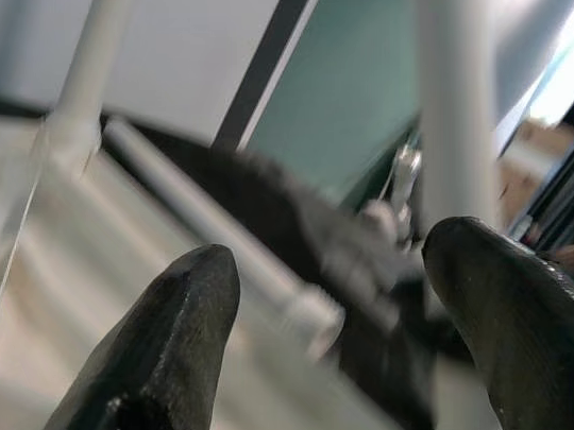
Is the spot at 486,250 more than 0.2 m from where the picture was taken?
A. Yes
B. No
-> B
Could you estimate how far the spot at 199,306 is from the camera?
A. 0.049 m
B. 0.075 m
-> B
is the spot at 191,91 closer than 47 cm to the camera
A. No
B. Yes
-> A
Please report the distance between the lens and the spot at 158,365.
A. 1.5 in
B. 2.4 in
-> B
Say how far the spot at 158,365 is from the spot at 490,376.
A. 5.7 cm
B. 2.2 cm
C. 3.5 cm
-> A
